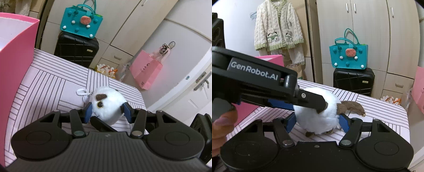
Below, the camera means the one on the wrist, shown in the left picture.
Operator: Tell me how far it is between the round white plush toy near column 109, row 100 and the pink paper bag near column 146, row 70. Report lengths in mm.
Robot: 747
Operator: For this image, determine the depth of the striped table near column 46, row 79. Report lengths in mm.
Robot: 195
Operator: The black suitcase near column 76, row 51 — depth? Report lengths in mm.
Robot: 756
Operator: how far apart the striped table near column 46, row 79 and the spot at pixel column 52, row 13
Report lengths in mm.
Robot: 838
Operator: Say the depth of the spot at pixel column 149, row 2. Report lengths in mm.
Robot: 667
Operator: The teal bag near column 80, row 22 is how far from the camera? Report lengths in mm.
Robot: 614
Operator: Given the round white plush toy near column 109, row 100 and the pink paper bag near column 146, row 70, return the one closer to the camera.
Robot: round white plush toy
